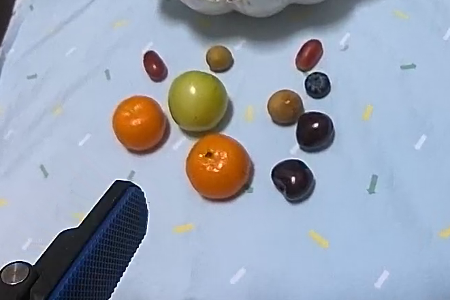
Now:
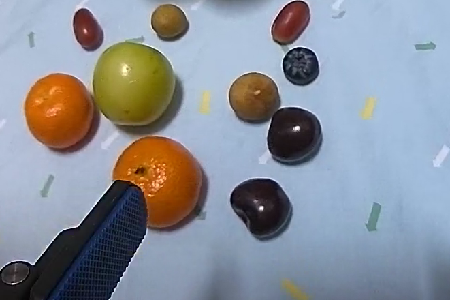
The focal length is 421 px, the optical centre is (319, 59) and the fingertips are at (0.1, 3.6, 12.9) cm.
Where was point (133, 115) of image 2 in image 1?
[199, 121]
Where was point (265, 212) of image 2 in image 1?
[296, 181]
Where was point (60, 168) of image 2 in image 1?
[141, 165]
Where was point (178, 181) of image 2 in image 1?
[235, 162]
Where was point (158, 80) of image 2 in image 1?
[217, 96]
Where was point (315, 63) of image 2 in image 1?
[328, 82]
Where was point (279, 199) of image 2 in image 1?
[305, 173]
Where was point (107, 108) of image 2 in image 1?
[179, 117]
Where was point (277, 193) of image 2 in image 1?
[304, 170]
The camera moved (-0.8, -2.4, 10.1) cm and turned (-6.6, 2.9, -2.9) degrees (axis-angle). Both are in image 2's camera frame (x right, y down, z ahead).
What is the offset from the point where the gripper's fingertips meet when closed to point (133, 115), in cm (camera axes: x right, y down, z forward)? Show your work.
Match in image 1: (199, 121)
Lens distortion: noticeable, but triangulation still works here
With the camera's turn undone = (199, 121) rotated by (6.6, -2.9, 2.9) degrees = (175, 66)
Parallax in y = 66 - 115 = -49 px
Pixels from centre = 66 - 59 = 7 px
Depth = (focal length × move down - pixels from centre × move ahead) / parallax = (421 × (-2.4) - 7 × 10.1) / (-49) = (-1010.4 - 70.7) / (-49) = -1081.1 / (-49) = 22.1 cm
Right of the camera ≈ -10.5 cm
Down from the camera ≈ 3.1 cm
Offset = (right, down, depth) - fingertips = (-10.5, 3.1, 22.1) - (0.1, 3.6, 12.9) = (-10.6, -0.5, 9.2) cm
Would closing now pinch that exact spot? no
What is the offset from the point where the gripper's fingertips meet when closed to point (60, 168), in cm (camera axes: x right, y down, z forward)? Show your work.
Match in image 1: (141, 165)
Lens distortion: too large to triangulate
Estimated depth ≈ 21.7 cm
Right of the camera ≈ -15.9 cm
Down from the camera ≈ 6.7 cm
Offset = (right, down, depth) - fingertips = (-15.9, 6.7, 21.7) - (0.1, 3.6, 12.9) = (-16.0, 3.1, 8.8) cm
Would closing now pinch that exact spot? no
